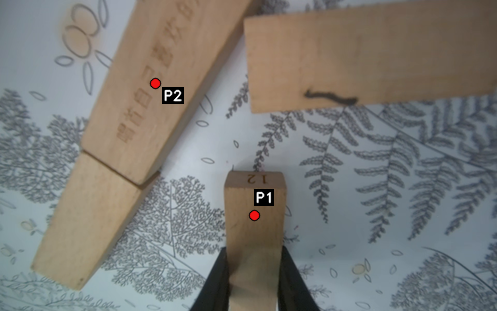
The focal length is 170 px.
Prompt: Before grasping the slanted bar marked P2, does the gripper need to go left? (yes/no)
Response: yes

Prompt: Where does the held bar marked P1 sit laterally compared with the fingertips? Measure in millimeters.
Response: right by 1 mm

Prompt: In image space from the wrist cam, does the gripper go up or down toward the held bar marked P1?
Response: up

